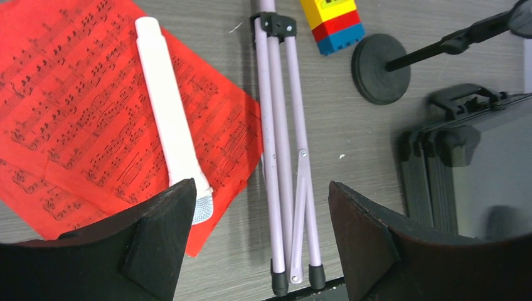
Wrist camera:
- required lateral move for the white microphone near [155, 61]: left
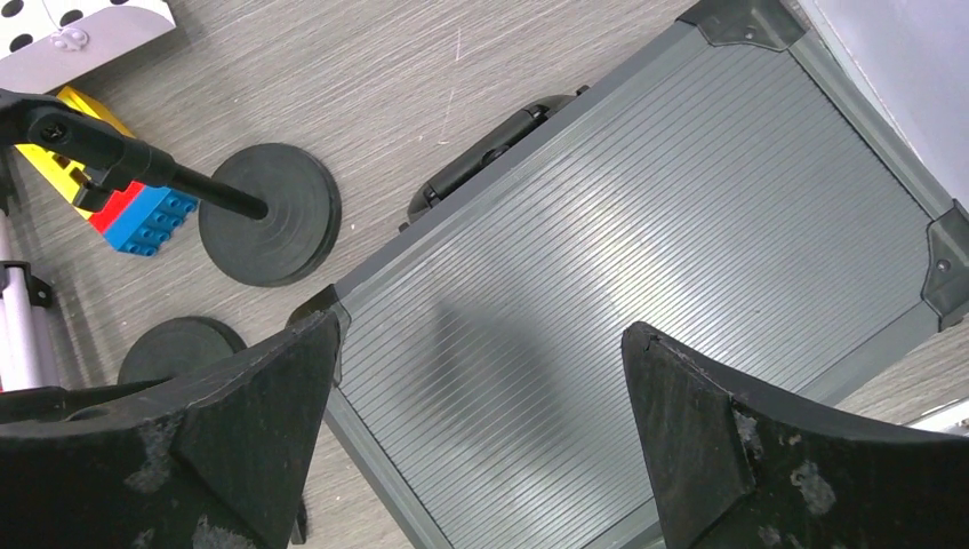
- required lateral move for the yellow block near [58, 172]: left
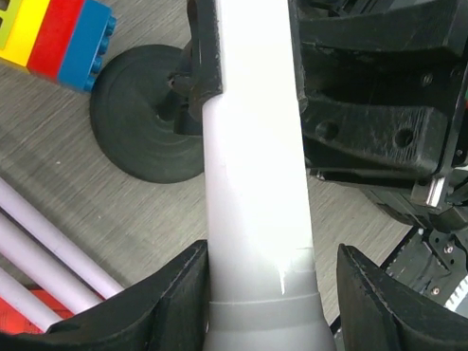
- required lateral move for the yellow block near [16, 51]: left
